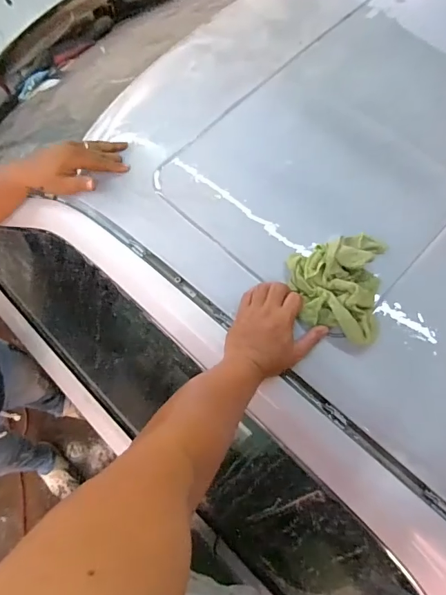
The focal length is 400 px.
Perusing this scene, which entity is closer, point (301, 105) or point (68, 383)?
point (301, 105)

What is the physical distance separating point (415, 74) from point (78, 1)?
1179mm

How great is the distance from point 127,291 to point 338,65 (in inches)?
23.49

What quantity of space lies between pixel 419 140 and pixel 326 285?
37.0 cm

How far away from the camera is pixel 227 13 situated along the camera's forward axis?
911mm

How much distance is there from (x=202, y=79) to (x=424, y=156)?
0.453 m

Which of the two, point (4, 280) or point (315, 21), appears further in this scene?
point (4, 280)

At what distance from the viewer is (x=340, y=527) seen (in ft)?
1.959

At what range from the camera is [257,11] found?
0.897m

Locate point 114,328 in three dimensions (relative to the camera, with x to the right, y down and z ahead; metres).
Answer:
(-0.213, 0.060, 0.794)

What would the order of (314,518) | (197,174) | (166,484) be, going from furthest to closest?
(197,174) > (314,518) > (166,484)

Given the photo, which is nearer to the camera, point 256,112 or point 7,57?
point 256,112

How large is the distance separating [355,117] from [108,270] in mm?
532

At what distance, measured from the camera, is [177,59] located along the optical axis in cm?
86.4

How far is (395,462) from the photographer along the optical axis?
546mm

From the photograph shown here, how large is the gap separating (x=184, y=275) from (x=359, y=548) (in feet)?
1.586

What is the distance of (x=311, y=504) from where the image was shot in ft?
2.043

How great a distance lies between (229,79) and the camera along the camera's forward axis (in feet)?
2.646

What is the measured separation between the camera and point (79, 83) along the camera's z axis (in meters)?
1.025

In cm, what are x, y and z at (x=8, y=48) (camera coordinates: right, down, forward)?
(-69.1, -80.2, 130.4)

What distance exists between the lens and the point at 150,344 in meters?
0.724

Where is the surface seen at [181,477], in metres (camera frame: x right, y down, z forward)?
(-0.030, 0.131, 0.295)

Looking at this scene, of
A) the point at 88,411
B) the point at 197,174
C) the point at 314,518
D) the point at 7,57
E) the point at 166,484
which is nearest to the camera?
the point at 166,484
